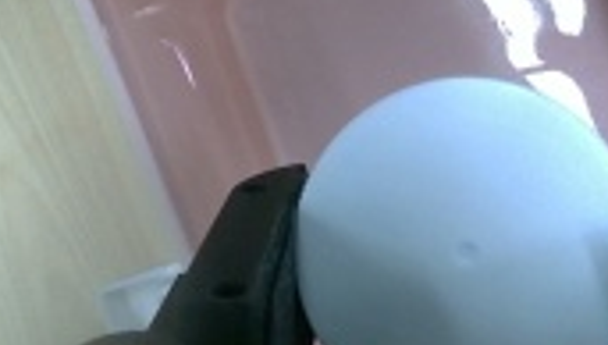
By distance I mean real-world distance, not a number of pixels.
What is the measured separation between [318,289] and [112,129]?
0.207 metres

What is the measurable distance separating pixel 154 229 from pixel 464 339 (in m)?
0.210

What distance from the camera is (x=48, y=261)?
28.8 centimetres

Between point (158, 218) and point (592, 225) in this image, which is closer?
point (592, 225)

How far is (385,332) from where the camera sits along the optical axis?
87mm

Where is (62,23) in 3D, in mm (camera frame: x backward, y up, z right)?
(-282, 52, -83)

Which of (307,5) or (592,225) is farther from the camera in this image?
(307,5)

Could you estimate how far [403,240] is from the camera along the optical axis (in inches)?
3.38

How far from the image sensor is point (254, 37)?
27.4 cm

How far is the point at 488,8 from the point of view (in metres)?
0.264

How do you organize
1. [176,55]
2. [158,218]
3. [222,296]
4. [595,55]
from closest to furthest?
1. [222,296]
2. [176,55]
3. [595,55]
4. [158,218]

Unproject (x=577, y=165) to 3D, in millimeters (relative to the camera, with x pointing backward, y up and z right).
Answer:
(-85, 1, 31)

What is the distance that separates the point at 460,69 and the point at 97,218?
0.457 ft

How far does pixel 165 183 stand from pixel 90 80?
0.145 metres

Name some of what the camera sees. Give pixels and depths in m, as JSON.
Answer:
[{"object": "open pink box", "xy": [172, 112], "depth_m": 0.172}, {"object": "pale blue ball", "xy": [464, 247], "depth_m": 0.084}]

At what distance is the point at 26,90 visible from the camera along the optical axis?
0.285m

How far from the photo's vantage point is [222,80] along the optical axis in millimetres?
270

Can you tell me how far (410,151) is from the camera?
8.7 cm
